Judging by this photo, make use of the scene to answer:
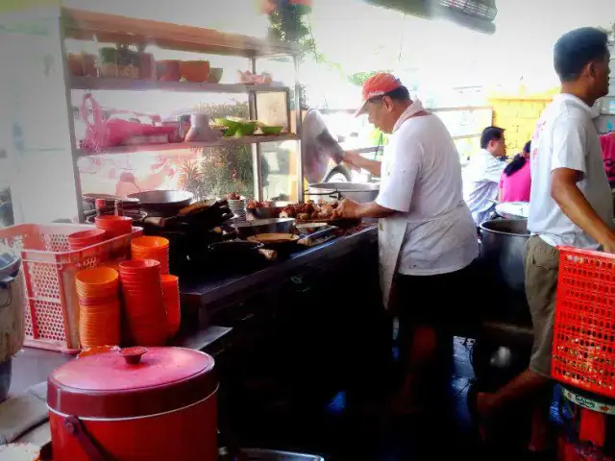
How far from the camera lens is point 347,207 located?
3133 mm

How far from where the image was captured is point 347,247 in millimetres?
3211

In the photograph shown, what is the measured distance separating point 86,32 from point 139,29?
0.24m

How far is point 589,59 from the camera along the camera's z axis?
2299 mm

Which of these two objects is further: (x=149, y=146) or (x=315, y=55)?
(x=315, y=55)

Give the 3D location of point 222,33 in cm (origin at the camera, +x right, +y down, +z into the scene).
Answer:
(-49, -113, 306)

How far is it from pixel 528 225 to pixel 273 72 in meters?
2.09

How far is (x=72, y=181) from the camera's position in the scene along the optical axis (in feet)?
7.68

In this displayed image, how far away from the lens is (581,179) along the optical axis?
2195 mm

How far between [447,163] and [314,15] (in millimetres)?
3094

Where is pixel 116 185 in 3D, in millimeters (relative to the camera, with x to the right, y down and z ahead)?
(-1202, -282, 3354)

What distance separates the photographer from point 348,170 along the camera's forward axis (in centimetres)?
404

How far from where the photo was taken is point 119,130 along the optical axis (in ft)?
8.29

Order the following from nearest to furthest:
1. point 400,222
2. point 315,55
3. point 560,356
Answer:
point 560,356 < point 400,222 < point 315,55

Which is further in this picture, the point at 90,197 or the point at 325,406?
the point at 325,406

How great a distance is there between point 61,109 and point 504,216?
2651 millimetres

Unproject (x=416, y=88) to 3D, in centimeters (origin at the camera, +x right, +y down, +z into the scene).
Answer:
(179, -233, 873)

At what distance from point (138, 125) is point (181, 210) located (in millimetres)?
526

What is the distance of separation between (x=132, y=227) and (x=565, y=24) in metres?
9.47

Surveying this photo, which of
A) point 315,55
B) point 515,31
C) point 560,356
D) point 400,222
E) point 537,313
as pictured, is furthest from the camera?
point 515,31

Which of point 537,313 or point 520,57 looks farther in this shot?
point 520,57

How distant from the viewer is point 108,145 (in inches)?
97.6

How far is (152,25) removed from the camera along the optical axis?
2625 millimetres
